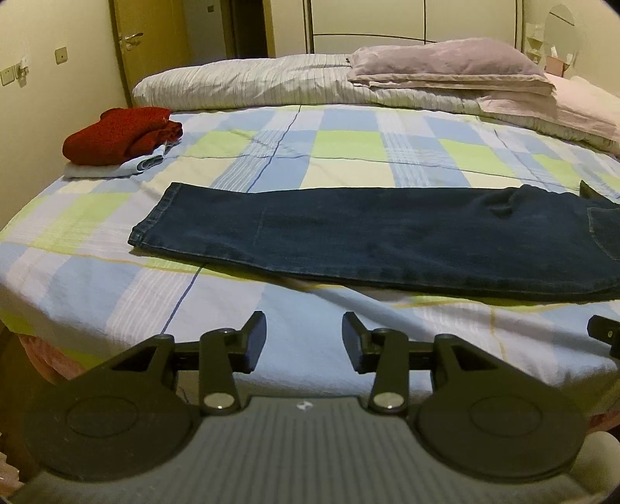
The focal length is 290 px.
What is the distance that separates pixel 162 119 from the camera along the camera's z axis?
605mm

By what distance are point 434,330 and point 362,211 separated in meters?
0.179

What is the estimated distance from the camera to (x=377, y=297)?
0.260 m

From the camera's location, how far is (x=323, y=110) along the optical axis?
770 mm

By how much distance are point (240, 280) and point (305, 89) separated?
2.506 feet

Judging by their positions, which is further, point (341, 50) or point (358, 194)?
point (341, 50)

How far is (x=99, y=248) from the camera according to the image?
13.76 inches

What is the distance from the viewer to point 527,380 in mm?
61

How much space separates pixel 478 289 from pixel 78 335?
428 mm

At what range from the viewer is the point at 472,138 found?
61.2 cm

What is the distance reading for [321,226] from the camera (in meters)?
0.335

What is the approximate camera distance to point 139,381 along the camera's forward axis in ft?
0.219

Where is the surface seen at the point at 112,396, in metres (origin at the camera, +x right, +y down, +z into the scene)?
(-0.051, 0.034, 0.059)

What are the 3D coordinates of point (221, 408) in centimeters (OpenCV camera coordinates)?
(-2.1, 3.4, 6.3)

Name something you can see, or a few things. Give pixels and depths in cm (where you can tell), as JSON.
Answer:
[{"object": "pale wardrobe", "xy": [387, 19]}, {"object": "pink pillow", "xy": [449, 62], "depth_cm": 68.6}, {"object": "folded red garment", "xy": [124, 133], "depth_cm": 53.6}, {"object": "checked sheet", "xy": [348, 143], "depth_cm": 57.9}, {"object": "jeans", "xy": [368, 240], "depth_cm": 31.1}, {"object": "bed", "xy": [116, 279], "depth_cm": 30.4}]

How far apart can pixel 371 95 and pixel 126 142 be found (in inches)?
27.36

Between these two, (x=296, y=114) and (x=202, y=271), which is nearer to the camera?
(x=202, y=271)

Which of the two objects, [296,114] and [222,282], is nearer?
[222,282]
